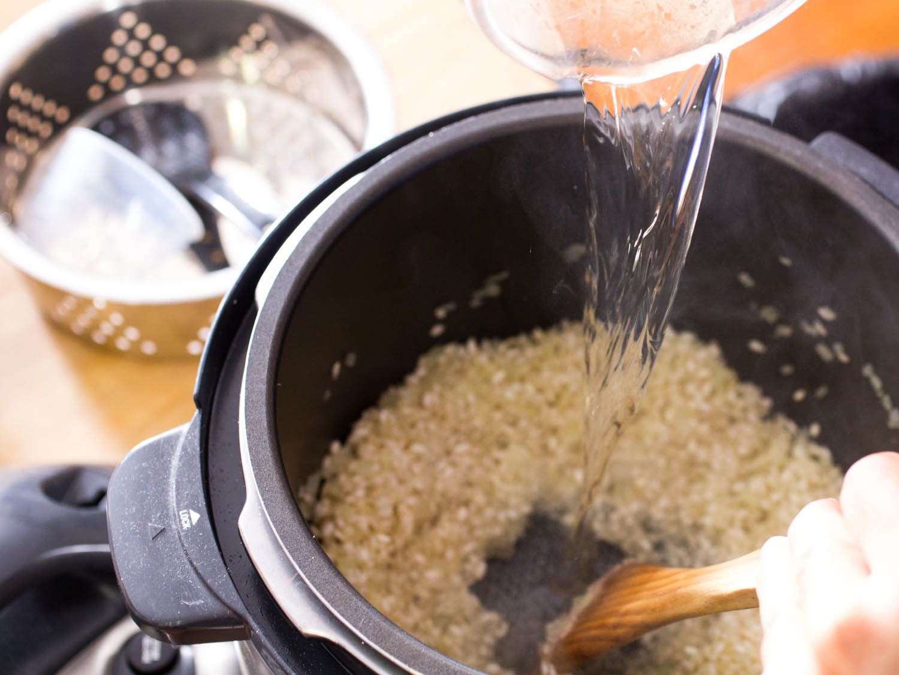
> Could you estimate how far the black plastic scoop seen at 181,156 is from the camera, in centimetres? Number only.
78.4
